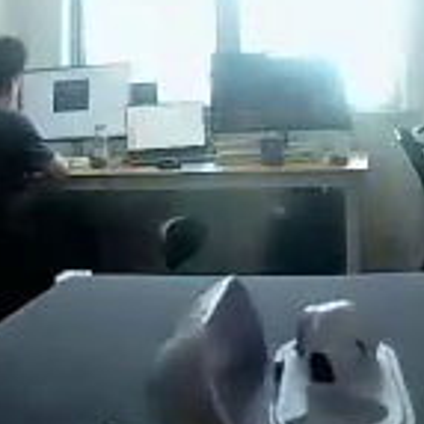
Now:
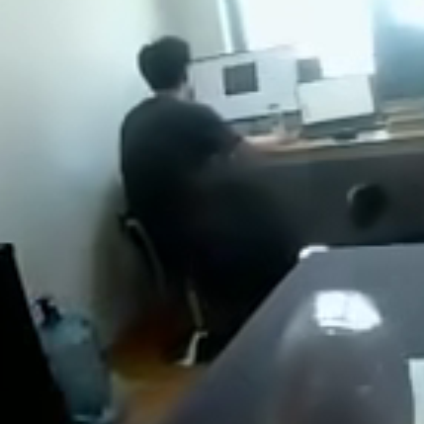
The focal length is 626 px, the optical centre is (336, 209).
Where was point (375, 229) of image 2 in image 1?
[187, 265]
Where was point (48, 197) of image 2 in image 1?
out of view
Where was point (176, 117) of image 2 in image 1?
out of view
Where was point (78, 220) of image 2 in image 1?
out of view
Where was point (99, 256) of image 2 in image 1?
out of view
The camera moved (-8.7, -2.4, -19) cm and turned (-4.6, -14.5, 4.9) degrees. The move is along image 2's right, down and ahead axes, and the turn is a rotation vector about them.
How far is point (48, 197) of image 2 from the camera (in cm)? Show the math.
In image 1: out of view, so can't triangulate
Estimated depth ≈ 228.5 cm
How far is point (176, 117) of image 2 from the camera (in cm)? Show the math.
In image 1: out of view, so can't triangulate
Estimated depth ≈ 225.6 cm
